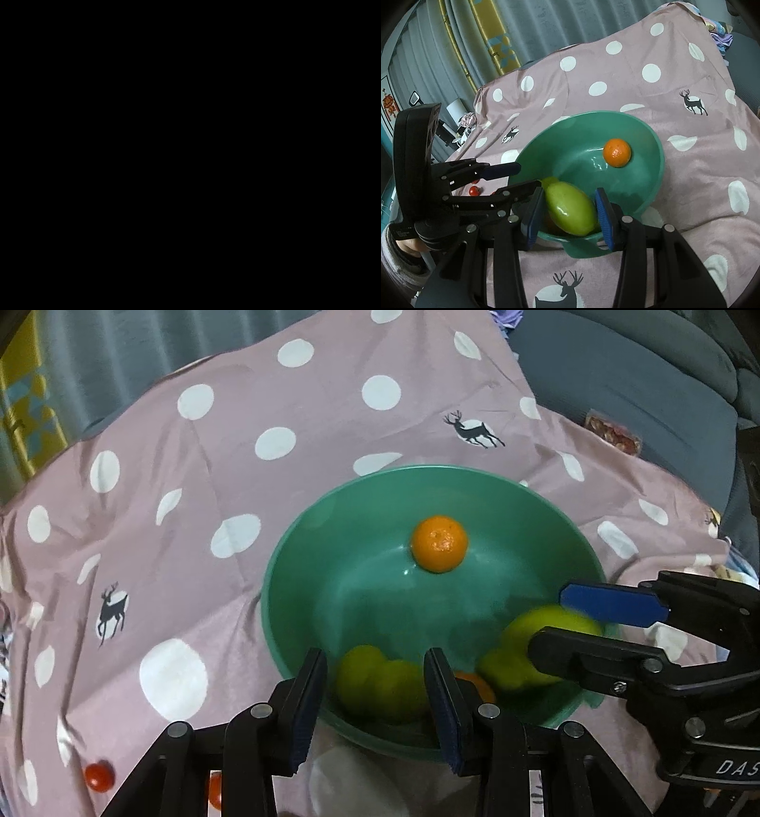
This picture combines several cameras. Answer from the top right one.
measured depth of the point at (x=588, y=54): 47.5 centimeters
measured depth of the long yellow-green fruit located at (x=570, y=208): 9.8 centimeters
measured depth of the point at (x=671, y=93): 33.3 centimeters
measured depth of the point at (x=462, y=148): 54.7 centimeters
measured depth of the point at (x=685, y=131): 23.2 centimeters
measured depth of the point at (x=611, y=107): 38.1 centimeters
